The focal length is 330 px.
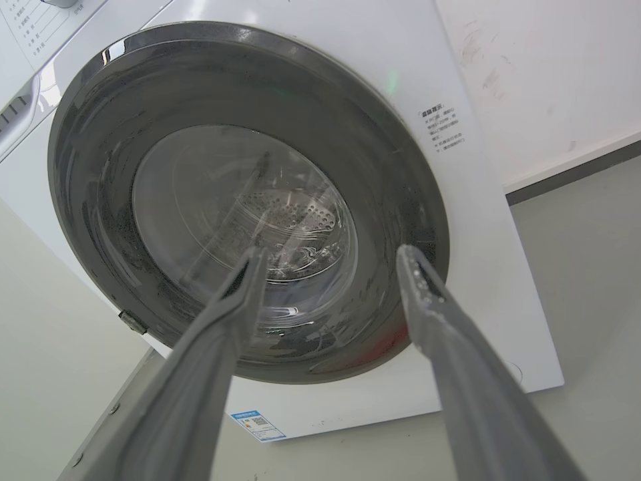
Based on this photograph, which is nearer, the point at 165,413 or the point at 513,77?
the point at 165,413

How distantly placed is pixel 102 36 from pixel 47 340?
1.137 meters

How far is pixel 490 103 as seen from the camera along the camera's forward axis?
81.6 cm

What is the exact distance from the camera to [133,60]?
0.979ft

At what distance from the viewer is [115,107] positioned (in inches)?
13.09

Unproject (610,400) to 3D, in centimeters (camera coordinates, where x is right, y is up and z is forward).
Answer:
(43.8, -24.2, 47.3)

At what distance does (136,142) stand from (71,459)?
1.206 m

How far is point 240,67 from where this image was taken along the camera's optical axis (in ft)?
0.934

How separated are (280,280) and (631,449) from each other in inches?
21.30

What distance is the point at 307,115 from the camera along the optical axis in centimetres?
30.0

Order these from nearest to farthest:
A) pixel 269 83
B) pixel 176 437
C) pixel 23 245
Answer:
1. pixel 176 437
2. pixel 269 83
3. pixel 23 245

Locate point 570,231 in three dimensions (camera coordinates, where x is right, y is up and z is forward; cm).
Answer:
(60.2, 2.2, 77.1)

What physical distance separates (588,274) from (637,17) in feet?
1.890

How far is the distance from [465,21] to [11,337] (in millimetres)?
1541

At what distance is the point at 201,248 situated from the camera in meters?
0.518

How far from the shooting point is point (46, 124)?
39.4 centimetres

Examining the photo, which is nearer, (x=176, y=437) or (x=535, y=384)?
(x=176, y=437)

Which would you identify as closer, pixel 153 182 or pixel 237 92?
pixel 237 92

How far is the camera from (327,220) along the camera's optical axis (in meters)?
0.456

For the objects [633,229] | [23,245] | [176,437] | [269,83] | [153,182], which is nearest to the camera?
[176,437]

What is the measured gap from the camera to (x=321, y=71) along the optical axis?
0.899 feet

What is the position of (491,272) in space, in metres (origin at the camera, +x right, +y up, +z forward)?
(0.214, -0.041, 0.409)

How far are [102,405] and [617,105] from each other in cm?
181.4
